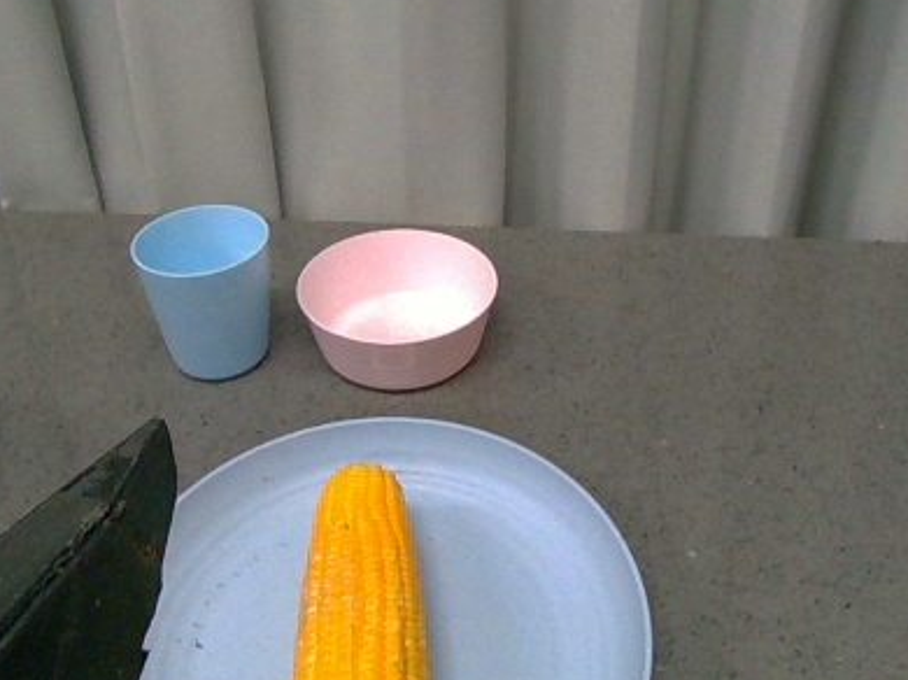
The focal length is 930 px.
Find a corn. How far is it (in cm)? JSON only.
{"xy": [362, 643], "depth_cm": 33.9}
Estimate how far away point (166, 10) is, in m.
0.616
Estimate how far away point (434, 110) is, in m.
0.656
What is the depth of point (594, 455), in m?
0.493
